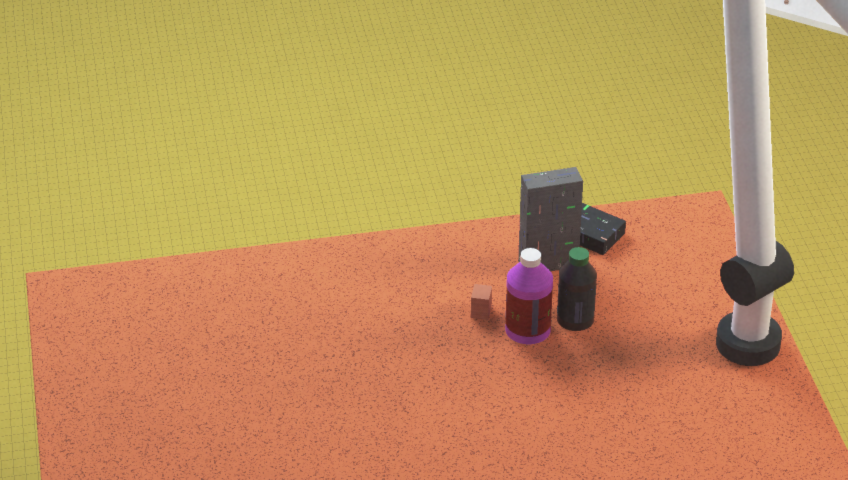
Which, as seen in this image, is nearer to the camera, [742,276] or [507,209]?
[742,276]

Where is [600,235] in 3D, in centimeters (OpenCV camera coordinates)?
(28.1, -0.7, 346.0)

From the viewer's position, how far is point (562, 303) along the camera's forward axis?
3301mm

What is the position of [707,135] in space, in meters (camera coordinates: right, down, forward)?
(0.627, -0.231, 4.809)

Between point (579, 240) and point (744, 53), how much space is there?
0.526 meters

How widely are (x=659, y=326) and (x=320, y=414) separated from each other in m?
0.548

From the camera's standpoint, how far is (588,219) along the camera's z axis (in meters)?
3.492

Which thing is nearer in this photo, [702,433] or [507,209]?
[702,433]

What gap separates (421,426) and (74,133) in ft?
6.223

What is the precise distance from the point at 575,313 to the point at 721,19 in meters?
2.036

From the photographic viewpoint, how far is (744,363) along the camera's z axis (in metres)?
3.253

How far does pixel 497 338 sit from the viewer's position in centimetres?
330.9

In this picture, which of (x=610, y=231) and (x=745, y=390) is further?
(x=610, y=231)

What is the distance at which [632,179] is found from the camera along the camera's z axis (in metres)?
4.684

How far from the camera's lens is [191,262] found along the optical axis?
11.322 ft

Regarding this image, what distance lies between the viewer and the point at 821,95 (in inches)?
194.04

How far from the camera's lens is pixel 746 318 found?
3226 millimetres
